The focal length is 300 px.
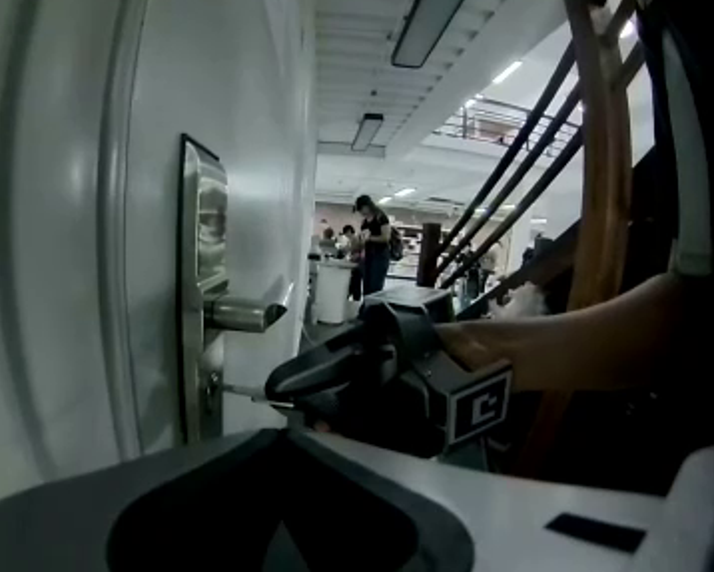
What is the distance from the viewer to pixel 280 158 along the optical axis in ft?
1.875

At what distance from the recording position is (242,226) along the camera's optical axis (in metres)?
0.333

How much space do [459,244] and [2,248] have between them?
257.4 centimetres

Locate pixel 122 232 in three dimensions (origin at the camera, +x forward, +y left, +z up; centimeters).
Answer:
(10.8, 10.4, 2.5)

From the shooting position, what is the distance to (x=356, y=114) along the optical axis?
3.237 meters

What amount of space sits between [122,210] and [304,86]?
111.5 centimetres

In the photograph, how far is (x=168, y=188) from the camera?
151 millimetres

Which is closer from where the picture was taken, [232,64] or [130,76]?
[130,76]

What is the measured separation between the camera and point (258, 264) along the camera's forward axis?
445mm

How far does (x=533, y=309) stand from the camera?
159.4cm

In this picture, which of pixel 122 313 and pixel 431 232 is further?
pixel 431 232

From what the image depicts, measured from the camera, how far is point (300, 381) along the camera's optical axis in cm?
22.9

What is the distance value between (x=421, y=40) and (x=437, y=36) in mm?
95

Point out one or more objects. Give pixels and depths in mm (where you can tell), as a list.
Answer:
- person [369,242]
- lock plate [204,276]: 194 mm
- key [246,393]

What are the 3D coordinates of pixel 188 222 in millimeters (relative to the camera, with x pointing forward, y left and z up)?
(172, 108, 43)

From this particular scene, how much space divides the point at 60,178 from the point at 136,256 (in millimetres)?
64

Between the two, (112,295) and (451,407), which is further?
(451,407)

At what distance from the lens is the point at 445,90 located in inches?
98.35
